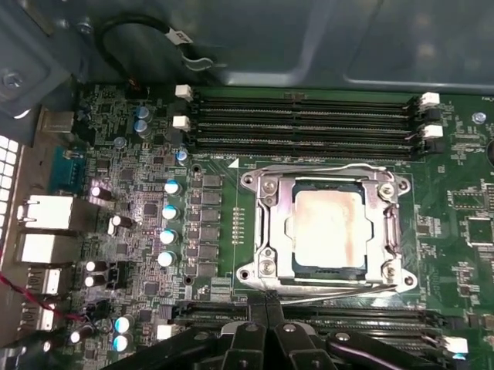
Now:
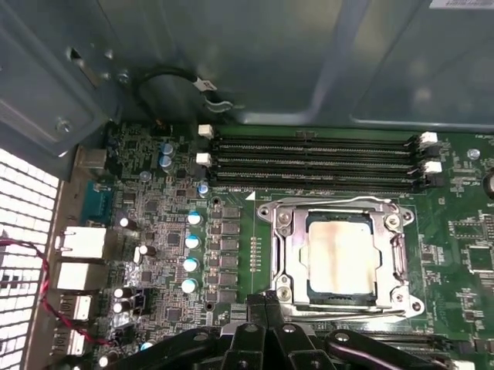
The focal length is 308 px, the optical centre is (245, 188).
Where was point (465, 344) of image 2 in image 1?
[458, 319]
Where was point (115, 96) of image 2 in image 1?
[77, 50]
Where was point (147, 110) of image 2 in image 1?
[117, 68]
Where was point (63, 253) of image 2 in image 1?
[27, 224]
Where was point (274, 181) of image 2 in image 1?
[259, 147]
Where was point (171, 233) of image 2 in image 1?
[148, 203]
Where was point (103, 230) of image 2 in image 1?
[70, 198]
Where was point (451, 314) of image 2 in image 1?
[446, 288]
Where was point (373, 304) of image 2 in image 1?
[363, 278]
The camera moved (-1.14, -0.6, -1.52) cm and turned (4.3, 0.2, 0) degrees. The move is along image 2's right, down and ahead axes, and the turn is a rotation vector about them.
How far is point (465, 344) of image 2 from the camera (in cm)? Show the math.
In image 1: (458, 319)
Lens distortion: small
Without the rotation = (458, 319) rotated by (-4.3, -0.2, 0) degrees = (464, 347)
Shift in y = 347 − 344 = 3 px, too small to triangulate
Estimated depth ≈ 16.3 cm
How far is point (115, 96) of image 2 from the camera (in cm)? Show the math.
In image 1: (77, 50)
Lens distortion: small
Without the rotation = (77, 50) rotated by (-4.3, -0.2, 0) degrees = (81, 77)
Shift in x = 81 − 115 = -34 px
Pixels from centre = 81 − 245 = -164 px
Depth = (focal length × move right − pixels from centre × move ahead) ÷ shift = (308 × (-1.14) − (-164) × (-1.52)) ÷ (-34) = (-351.12 − 249.28) ÷ (-34) = -600.4 ÷ (-34) = 17.7 cm
